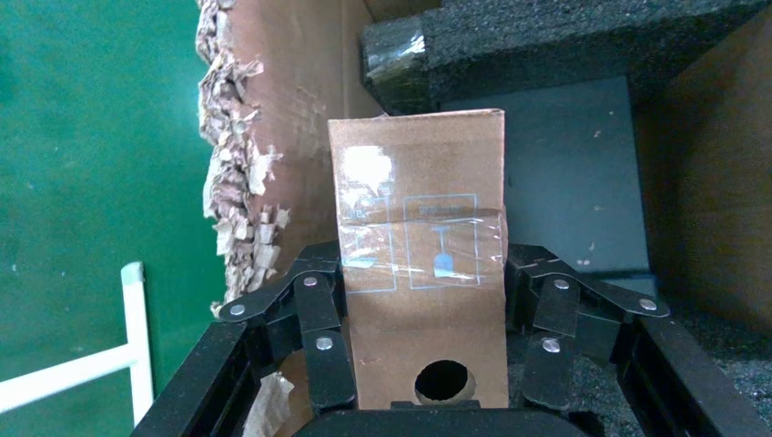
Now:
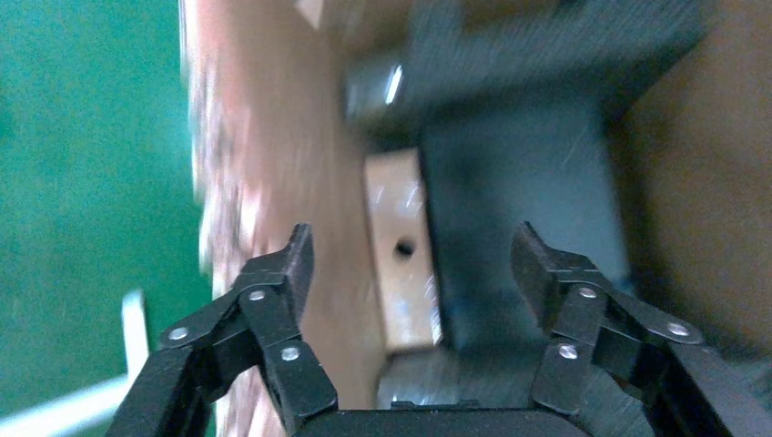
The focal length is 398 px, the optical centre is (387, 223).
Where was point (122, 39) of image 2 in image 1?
out of view
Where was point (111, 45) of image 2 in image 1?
out of view
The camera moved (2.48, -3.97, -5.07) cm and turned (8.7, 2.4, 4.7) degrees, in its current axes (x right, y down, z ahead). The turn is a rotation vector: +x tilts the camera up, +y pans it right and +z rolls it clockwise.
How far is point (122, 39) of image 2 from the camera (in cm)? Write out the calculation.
Match in image 1: out of view, so can't triangulate
Depth by eye ≈ 37.6 cm
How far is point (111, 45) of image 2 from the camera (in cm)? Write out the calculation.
Match in image 1: out of view, so can't triangulate
Depth by eye ≈ 37.8 cm
